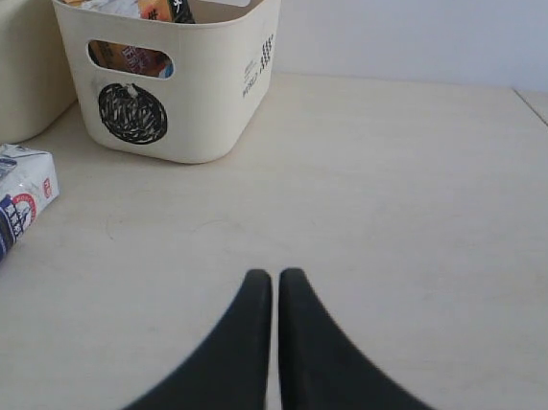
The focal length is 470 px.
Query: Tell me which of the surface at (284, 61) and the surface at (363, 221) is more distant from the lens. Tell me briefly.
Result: I'd go with the surface at (284, 61).
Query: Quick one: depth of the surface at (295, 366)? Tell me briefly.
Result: Roughly 7.8 cm.
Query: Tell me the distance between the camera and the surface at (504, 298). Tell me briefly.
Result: Close to 35.8 cm.
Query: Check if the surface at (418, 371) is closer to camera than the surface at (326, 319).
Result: No.
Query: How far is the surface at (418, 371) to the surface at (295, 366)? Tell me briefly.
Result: Approximately 25.7 cm.
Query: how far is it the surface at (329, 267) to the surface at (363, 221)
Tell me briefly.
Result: Roughly 6.7 cm.
